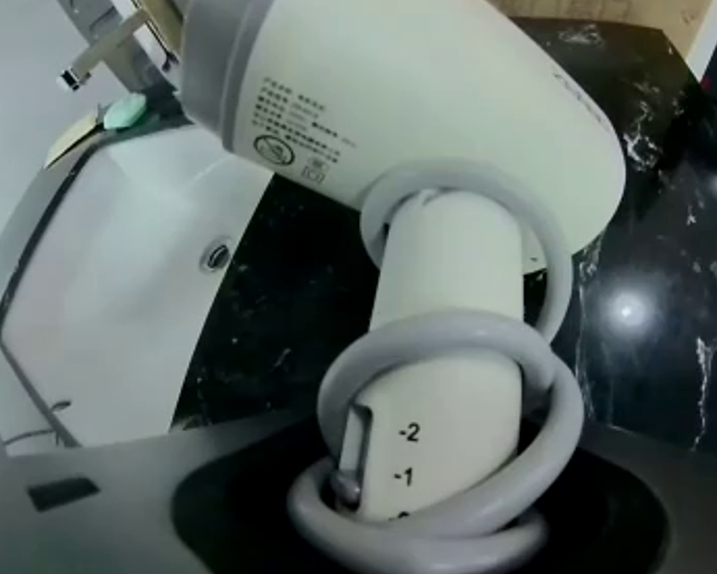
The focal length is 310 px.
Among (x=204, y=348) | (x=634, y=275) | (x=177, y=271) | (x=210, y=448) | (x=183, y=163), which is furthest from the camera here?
(x=177, y=271)

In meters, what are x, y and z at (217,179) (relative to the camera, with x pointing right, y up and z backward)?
(-0.188, 0.134, -0.391)

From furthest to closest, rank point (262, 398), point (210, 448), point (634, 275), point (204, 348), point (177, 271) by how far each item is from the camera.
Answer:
point (177, 271), point (204, 348), point (262, 398), point (634, 275), point (210, 448)

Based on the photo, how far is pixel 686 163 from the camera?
101 mm

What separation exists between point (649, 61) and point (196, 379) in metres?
0.360

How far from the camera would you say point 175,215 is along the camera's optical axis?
461mm

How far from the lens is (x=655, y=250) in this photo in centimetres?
9.7

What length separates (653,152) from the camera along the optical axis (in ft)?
0.364

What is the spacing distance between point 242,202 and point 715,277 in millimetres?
460

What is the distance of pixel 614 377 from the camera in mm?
90

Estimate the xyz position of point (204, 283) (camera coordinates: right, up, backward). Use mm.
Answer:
(-206, 2, -414)

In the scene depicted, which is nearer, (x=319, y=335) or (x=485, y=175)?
(x=485, y=175)

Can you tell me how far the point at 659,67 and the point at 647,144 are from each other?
0.099 metres

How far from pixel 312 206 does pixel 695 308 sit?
0.634 ft

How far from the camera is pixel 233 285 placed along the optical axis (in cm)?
17.1

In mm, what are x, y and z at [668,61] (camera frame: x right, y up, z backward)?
(223, 167, -125)

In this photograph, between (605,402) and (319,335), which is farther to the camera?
(319,335)

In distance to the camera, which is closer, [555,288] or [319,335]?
[555,288]

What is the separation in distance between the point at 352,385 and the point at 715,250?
0.164 metres

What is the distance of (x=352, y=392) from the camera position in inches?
3.12

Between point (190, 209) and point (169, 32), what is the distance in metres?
0.243

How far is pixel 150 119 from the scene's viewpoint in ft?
1.170

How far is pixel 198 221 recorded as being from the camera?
0.451 metres
